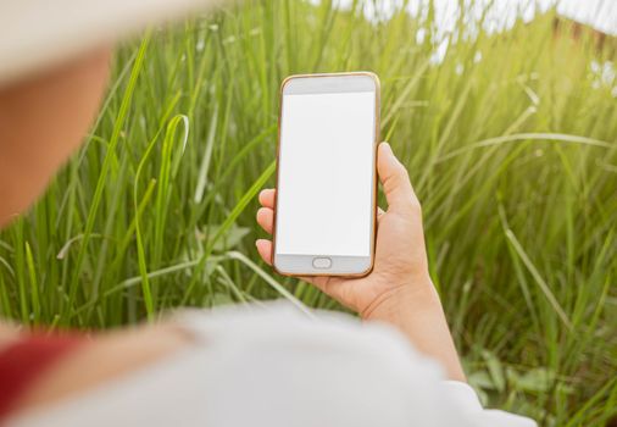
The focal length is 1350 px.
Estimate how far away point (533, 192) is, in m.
1.309
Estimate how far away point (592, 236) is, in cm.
126.9
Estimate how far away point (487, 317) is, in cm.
127.5
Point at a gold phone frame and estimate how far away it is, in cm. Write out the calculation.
Pixel: (376, 176)
Edge pixels: (327, 276), (342, 73)
Apparent span = √((342 - 327)² + (276 - 73)²) = 204 px
Actual span ≈ 14.8 cm
Depth = focal length · actual span / apparent span = 1350 · 14.8 / 204 = 97.9 cm
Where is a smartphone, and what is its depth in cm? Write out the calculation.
Pixel: (327, 175)
Edge pixels: (320, 275), (332, 75)
Apparent span = √((332 - 320)² + (275 - 75)²) = 200 px
Actual span ≈ 15.5 cm
Depth = focal length · actual span / apparent span = 1350 · 15.5 / 200 = 104.6 cm
